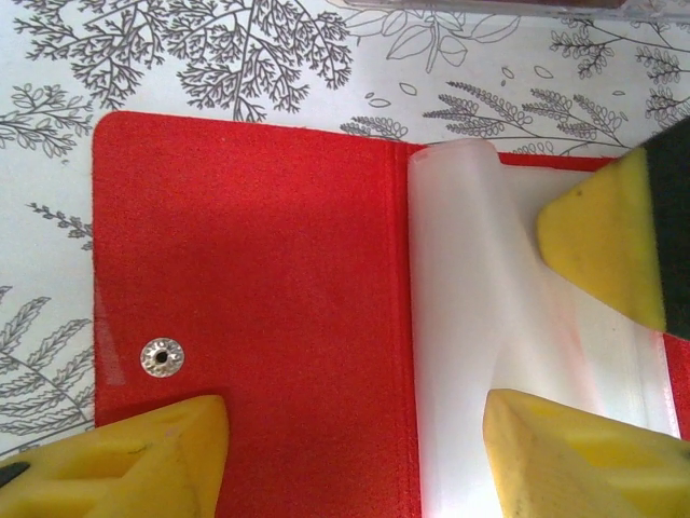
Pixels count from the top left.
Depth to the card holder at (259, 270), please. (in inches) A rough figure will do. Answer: 4 in or so.
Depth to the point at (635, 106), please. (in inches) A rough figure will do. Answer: 6 in or so.
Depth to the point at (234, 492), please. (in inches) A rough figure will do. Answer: 4 in or so.
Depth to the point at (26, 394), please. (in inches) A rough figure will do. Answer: 4 in or so.
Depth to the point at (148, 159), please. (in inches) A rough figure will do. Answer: 4 in or so.
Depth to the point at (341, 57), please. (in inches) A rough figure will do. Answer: 5 in or so.
